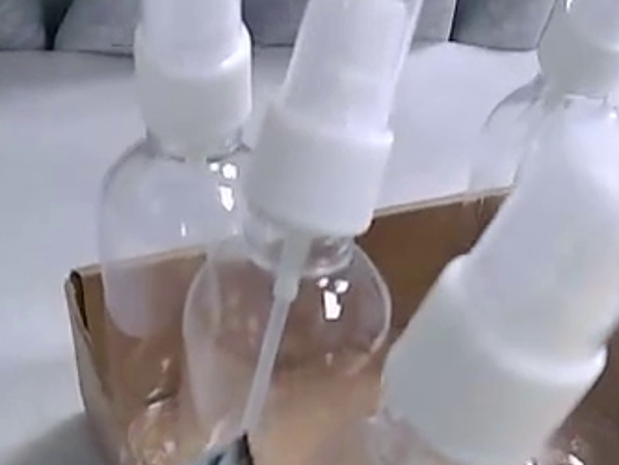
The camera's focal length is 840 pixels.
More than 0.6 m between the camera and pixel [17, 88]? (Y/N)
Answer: N
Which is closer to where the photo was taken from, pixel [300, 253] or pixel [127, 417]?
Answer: pixel [300, 253]
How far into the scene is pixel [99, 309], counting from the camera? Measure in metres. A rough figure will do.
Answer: 0.21
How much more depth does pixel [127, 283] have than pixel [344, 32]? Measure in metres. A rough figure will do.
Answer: 0.07
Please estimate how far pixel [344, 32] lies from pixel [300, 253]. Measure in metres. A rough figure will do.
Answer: 0.04
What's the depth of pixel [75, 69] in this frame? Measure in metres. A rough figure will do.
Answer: 0.36
